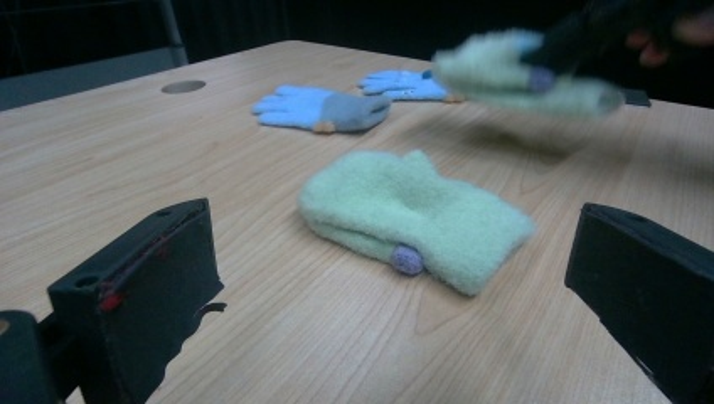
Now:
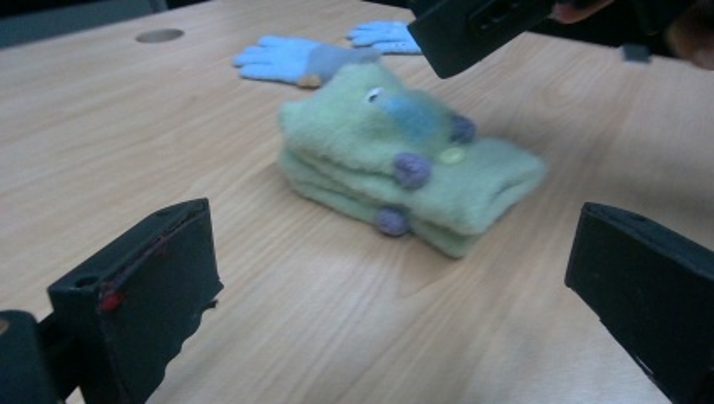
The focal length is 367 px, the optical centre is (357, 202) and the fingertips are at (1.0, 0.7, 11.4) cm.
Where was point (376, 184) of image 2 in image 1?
[390, 223]
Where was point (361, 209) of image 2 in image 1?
[377, 249]
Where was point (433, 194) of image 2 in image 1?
[444, 234]
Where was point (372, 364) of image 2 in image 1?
[392, 403]
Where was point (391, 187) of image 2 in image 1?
[405, 227]
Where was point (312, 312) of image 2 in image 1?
[331, 350]
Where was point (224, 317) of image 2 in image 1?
[245, 355]
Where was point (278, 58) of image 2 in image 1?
[294, 105]
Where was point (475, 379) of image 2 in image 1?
out of view
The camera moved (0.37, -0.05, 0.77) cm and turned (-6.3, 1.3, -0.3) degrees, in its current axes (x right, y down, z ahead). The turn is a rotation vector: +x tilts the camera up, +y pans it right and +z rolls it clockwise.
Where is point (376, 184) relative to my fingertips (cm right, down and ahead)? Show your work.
Match in image 1: (390, 223)
Lens distortion: small
With the camera's turn undone = (390, 223) rotated by (6.3, -1.3, 0.3) degrees = (382, 183)
Shift in x = 382 - 376 = 6 px, too small to triangulate
Depth by eye ≈ 16.8 cm
Right of the camera = (x - centre x) * depth / focal length = (376 - 357) * 16.8 / 367 = 0.9 cm
Down from the camera = (y - centre y) * depth / focal length = (184 - 202) * 16.8 / 367 = -0.8 cm
Offset = (right, down, depth) - fingertips = (0.9, -0.8, 16.8) - (1.0, 0.7, 11.4) = (-0.1, -1.5, 5.4) cm
Between the fingers? no
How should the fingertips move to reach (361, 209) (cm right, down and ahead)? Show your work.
Match in image 1: (377, 249)
Lens distortion: small
With the camera's turn undone = (377, 249) rotated by (6.3, -1.3, 0.3) degrees = (368, 208)
Shift in x = 368 - 361 = 7 px, too small to triangulate
Depth by eye ≈ 17.7 cm
Right of the camera = (x - centre x) * depth / focal length = (361 - 357) * 17.7 / 367 = 0.2 cm
Down from the camera = (y - centre y) * depth / focal length = (209 - 202) * 17.7 / 367 = 0.3 cm
Offset = (right, down, depth) - fingertips = (0.2, 0.3, 17.7) - (1.0, 0.7, 11.4) = (-0.8, -0.4, 6.3) cm
Between the fingers? no
